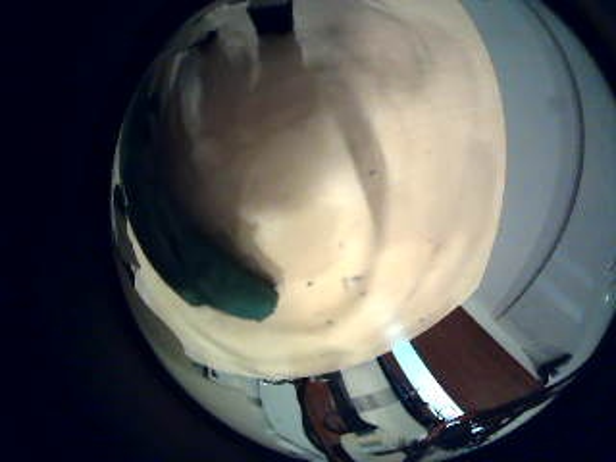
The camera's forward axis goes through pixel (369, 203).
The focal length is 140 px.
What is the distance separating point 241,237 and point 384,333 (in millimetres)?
198

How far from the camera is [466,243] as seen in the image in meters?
0.138

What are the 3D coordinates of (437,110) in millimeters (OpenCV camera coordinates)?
(41, -56, 73)

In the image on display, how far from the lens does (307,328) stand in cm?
9.4

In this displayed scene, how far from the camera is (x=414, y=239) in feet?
0.327

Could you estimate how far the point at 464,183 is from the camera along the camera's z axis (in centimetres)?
10.3

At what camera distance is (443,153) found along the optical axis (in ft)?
0.277

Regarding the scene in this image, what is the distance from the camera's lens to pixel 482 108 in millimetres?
87

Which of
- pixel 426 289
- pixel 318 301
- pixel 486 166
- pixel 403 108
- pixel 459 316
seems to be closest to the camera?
pixel 403 108

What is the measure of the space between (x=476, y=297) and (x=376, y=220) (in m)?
1.449

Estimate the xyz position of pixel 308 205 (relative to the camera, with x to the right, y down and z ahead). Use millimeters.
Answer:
(-28, 1, 64)

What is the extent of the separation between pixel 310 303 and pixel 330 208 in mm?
74

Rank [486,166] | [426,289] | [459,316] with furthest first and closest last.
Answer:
[459,316] → [426,289] → [486,166]

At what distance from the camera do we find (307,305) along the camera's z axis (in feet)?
0.279

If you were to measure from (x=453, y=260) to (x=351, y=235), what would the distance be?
0.126 meters

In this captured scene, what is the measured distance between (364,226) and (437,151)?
64 millimetres

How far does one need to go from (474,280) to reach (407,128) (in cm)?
29.2

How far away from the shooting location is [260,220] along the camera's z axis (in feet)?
0.189

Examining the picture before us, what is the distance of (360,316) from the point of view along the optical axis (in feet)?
0.367

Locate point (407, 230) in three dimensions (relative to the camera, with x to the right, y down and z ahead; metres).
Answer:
(0.025, 0.018, 0.093)

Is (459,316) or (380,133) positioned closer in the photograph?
(380,133)

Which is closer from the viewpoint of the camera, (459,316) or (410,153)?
(410,153)

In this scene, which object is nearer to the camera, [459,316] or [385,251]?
[385,251]
